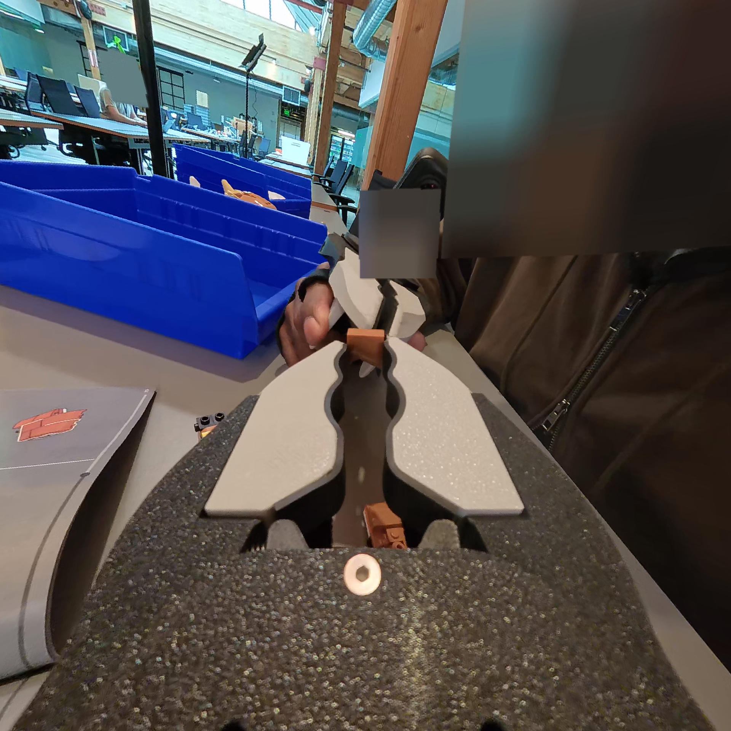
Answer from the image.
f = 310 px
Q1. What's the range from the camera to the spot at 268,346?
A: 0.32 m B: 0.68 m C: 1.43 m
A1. A: 0.32 m

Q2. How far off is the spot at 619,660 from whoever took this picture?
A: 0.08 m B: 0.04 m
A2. B: 0.04 m

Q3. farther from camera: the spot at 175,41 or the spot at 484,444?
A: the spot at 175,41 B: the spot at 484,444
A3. A: the spot at 175,41

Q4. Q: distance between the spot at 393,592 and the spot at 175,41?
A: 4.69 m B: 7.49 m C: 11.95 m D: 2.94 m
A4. B: 7.49 m

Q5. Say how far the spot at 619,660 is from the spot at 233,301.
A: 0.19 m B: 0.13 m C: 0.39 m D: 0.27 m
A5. D: 0.27 m

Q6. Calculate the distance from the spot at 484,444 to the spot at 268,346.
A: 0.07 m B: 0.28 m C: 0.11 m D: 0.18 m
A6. B: 0.28 m

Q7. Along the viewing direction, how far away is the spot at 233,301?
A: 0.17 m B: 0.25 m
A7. B: 0.25 m

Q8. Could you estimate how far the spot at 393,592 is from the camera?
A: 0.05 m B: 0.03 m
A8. A: 0.05 m

